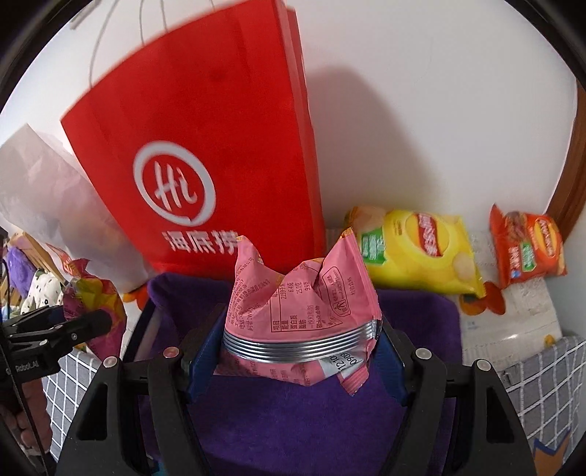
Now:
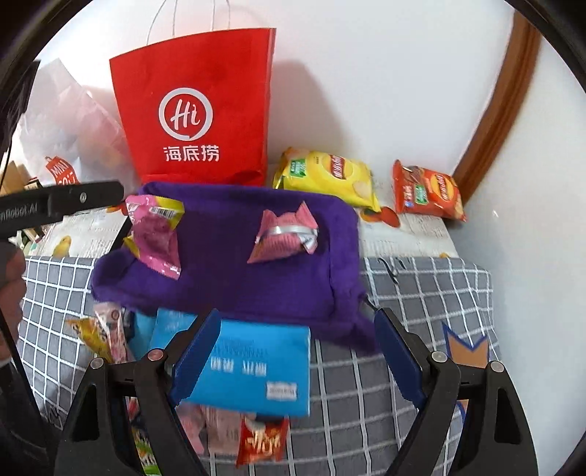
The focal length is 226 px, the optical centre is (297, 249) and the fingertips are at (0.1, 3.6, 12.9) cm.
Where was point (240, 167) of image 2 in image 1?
[278, 259]
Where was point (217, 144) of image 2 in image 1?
[234, 230]
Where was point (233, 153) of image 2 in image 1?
[264, 241]
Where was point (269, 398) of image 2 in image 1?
out of view
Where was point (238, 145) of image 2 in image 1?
[269, 230]
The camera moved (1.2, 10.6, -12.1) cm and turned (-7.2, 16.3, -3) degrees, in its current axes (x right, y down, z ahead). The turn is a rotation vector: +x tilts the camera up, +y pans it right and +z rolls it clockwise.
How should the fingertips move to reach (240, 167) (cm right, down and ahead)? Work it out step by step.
Same point in image 1: (278, 259)
Lens distortion: too large to triangulate
Estimated depth ~ 31.5 cm
Right of the camera ~ -8.6 cm
Down from the camera ~ -12.3 cm
Offset = (right, down, depth) - fingertips = (-8.6, -12.3, 31.5) - (0.1, 3.6, 12.9) = (-8.7, -15.9, 18.6) cm
Between the fingers? no
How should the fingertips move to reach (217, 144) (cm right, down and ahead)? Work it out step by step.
Same point in image 1: (234, 230)
Lens distortion: too large to triangulate
Estimated depth ~ 28.3 cm
Right of the camera ~ -11.5 cm
Down from the camera ~ -14.9 cm
Offset = (right, down, depth) - fingertips = (-11.5, -14.9, 28.3) - (0.1, 3.6, 12.9) = (-11.6, -18.5, 15.4) cm
Between the fingers? no
